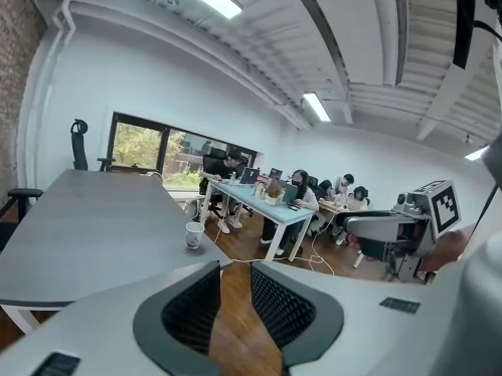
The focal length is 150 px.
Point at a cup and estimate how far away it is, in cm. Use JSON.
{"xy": [194, 229], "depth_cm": 59.2}
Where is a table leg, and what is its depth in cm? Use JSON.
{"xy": [300, 238], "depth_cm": 181.0}
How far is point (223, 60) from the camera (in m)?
1.752
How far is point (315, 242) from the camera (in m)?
2.603
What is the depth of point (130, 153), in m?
2.125
